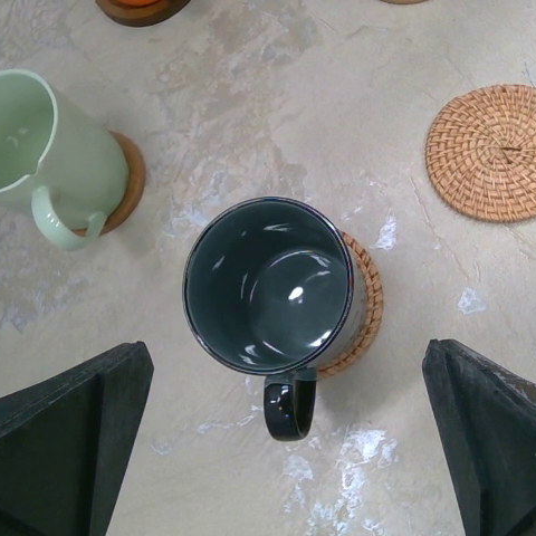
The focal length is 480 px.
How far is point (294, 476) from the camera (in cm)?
31.0
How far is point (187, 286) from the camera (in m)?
0.241
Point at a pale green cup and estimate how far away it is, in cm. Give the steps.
Position in the image: (19, 134)
Opposite edges: (4, 204), (70, 102)
Apparent size = √((70 - 4)² + (204 - 102)²) = 121 px
Actual size ≈ 7.8 cm
Distance from the camera = focal length · actual size / apparent size = 480 · 7.8 / 121 = 30.9 cm
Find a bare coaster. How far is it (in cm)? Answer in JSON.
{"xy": [506, 151], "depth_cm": 31.4}
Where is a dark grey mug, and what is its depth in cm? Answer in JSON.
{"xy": [273, 284], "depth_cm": 32.2}
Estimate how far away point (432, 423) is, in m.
0.297
